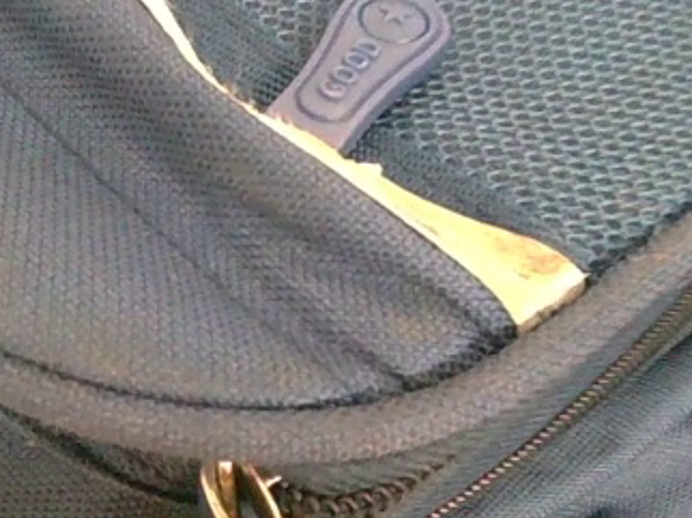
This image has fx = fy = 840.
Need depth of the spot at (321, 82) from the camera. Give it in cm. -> roughly 8.2 centimeters
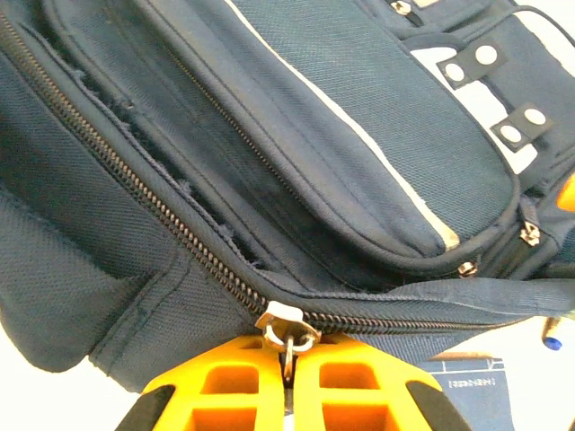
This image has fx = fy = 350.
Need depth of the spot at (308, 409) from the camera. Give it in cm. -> roughly 5.6 centimeters
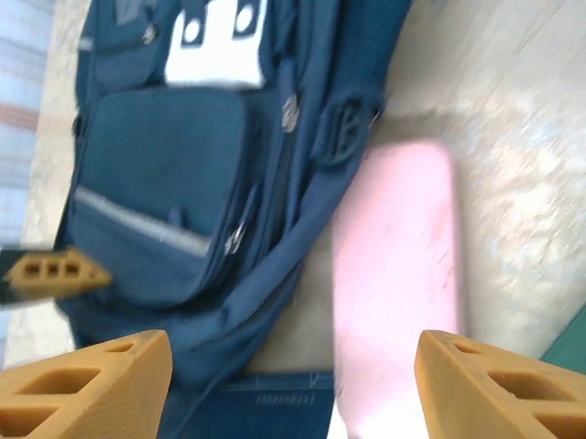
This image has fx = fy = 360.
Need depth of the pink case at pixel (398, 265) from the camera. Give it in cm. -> roughly 19.0 centimeters
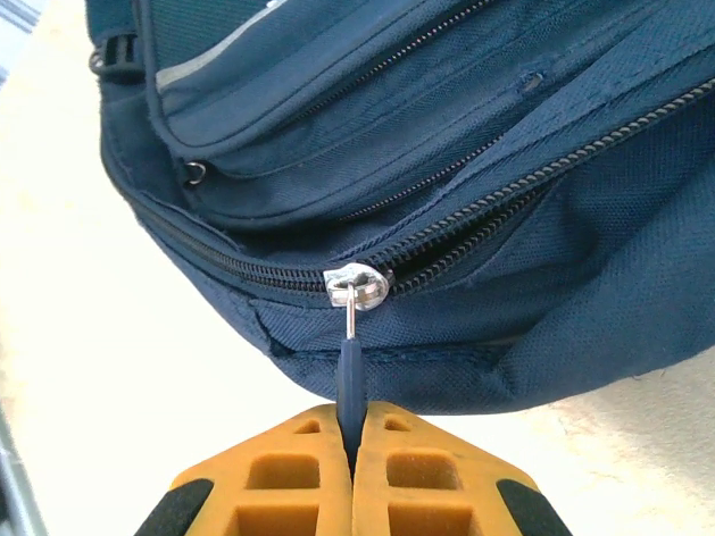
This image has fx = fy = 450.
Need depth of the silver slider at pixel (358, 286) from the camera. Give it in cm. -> roughly 9.0 centimeters
